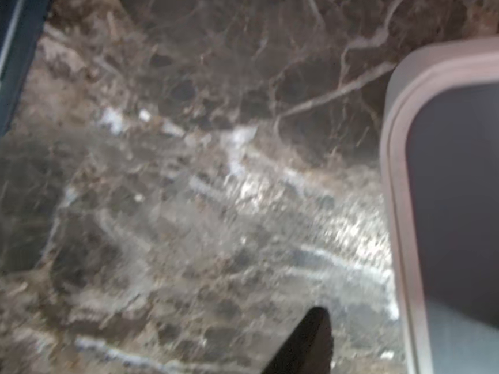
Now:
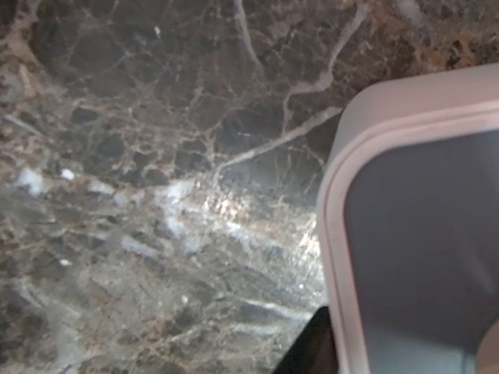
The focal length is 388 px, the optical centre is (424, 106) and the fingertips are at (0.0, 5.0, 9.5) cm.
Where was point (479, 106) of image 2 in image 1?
out of view
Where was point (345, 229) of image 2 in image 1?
[406, 163]
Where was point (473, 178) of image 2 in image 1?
out of view
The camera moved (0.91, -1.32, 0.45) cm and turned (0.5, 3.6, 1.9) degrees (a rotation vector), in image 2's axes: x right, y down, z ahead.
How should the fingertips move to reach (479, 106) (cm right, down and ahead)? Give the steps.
Match in image 1: out of view, so can't triangulate
Estimated depth ≈ 8.1 cm
Right of the camera = (x − centre x) × depth / focal length = (479 − 424) × 8.1 / 388 = 1.1 cm
Down from the camera = (y − centre y) × depth / focal length = (106 − 106) × 8.1 / 388 = 0.0 cm
Offset = (right, down, depth) − fingertips = (1.1, 0.0, 8.1) − (0.0, 5.0, 9.5) = (1.1, -5.0, -1.4) cm
Between the fingers? no
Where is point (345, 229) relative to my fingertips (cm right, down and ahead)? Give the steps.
Match in image 1: (406, 163)
Lens distortion: small
Without the rotation = (406, 163) rotated by (-0.5, -3.6, -1.9) degrees = (383, 168)
Parallax in y = 168 − 229 = -61 px
Pixels from centre = 168 − 106 = 62 px
Depth = (focal length × move down − pixels from centre × move ahead) / parallax = (388 × (-1.32) − 62 × 0.45) / (-61) = (-512.16 − 27.9) / (-61) = -540.06 / (-61) = 8.9 cm
Right of the camera ≈ -1.8 cm
Down from the camera ≈ 2.6 cm
Offset = (right, down, depth) − fingertips = (-1.8, 2.6, 8.9) − (0.0, 5.0, 9.5) = (-1.8, -2.4, -0.6) cm
Between the fingers? no
